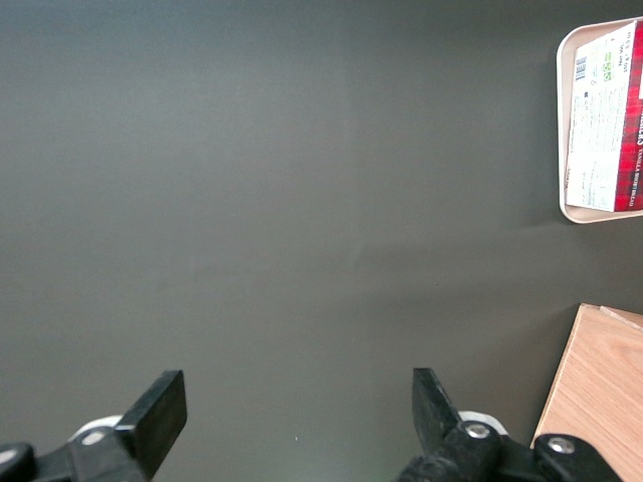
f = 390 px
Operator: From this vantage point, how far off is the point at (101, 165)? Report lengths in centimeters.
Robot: 54.8 cm
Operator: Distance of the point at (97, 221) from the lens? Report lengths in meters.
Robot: 0.565 m
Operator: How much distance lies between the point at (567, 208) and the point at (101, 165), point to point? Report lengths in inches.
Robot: 25.9 in
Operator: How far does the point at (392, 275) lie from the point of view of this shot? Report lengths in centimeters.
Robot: 57.7 cm
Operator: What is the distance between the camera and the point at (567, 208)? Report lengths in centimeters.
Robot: 54.4 cm
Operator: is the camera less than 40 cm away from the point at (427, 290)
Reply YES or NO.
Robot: NO
